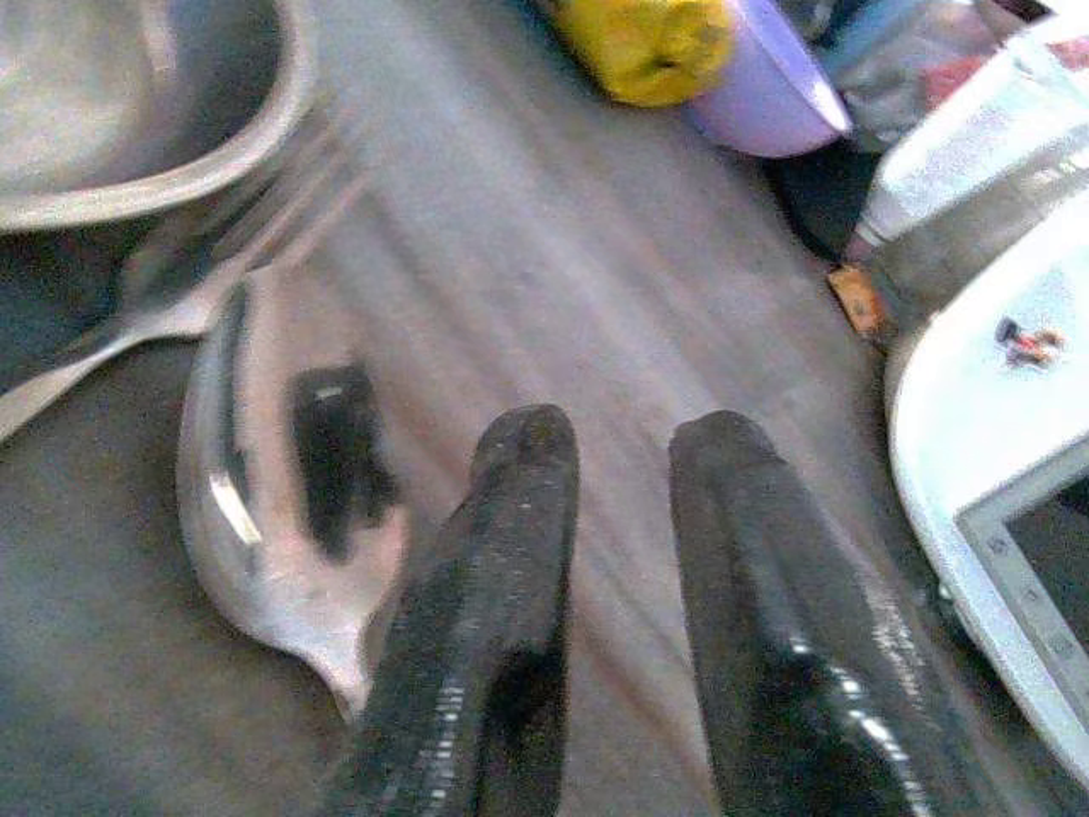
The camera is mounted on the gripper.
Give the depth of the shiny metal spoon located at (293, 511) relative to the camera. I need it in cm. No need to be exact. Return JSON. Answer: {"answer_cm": 11}
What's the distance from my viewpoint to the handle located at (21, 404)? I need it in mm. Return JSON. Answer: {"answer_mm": 104}
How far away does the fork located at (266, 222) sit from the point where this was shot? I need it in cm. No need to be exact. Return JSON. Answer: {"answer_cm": 15}
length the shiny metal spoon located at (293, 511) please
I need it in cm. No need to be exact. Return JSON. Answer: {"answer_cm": 8}
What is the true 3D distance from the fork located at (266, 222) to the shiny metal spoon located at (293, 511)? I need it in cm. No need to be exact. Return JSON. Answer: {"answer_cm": 7}
